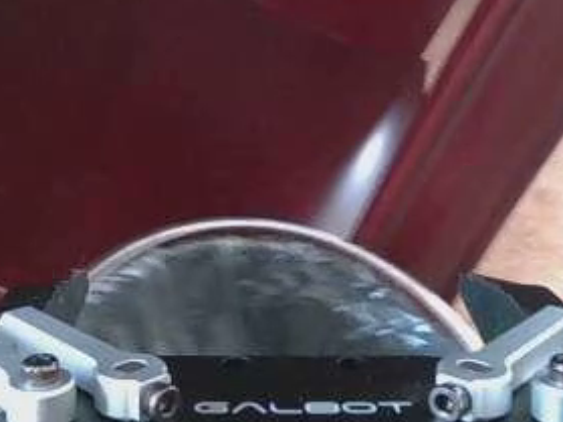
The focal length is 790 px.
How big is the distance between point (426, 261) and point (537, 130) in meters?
0.111

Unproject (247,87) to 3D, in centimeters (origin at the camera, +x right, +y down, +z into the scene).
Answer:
(-3.3, -11.7, 74.0)

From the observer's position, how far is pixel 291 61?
0.782 metres

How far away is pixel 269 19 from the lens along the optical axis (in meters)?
0.800

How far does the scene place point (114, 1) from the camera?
0.743 metres

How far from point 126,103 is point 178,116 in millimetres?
47

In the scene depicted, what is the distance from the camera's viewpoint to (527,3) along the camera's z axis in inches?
15.21

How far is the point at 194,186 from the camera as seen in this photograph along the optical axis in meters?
0.651

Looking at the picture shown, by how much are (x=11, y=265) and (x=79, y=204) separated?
0.074 m

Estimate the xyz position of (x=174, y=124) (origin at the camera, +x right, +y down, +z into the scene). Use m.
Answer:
(-0.094, -0.076, 0.682)

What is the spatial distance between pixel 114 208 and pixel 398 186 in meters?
0.241

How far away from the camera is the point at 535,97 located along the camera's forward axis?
1.378 ft

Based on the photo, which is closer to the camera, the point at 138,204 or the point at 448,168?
the point at 448,168

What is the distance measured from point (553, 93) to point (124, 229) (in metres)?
0.327

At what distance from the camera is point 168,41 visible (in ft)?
2.421

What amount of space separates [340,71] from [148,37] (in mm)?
198

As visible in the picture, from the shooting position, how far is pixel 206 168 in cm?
66.5

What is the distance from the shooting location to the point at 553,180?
0.978 meters

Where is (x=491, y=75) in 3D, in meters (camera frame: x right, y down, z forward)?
(0.110, -0.072, 0.417)
